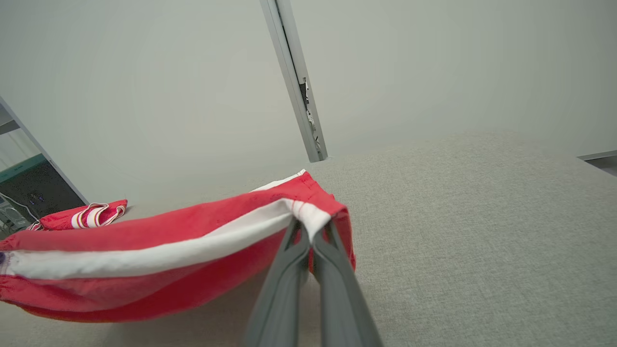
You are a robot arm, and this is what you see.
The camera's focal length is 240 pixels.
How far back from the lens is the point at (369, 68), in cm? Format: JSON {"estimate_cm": 66.4}
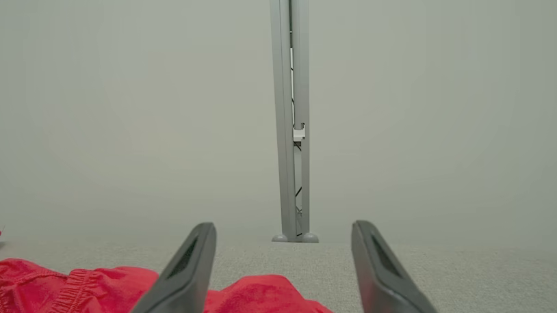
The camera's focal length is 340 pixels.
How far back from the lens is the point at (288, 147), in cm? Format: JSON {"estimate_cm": 73.4}
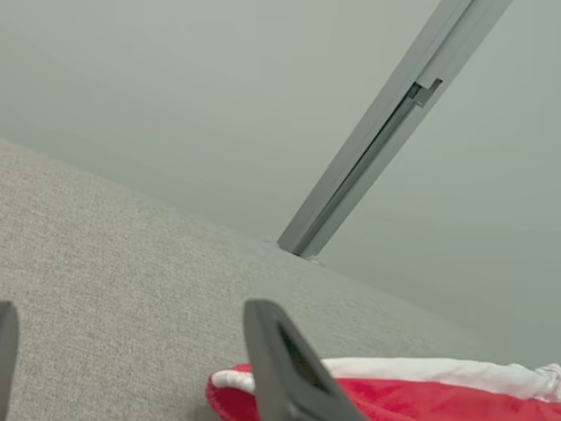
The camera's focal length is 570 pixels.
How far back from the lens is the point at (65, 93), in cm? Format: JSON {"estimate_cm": 62.3}
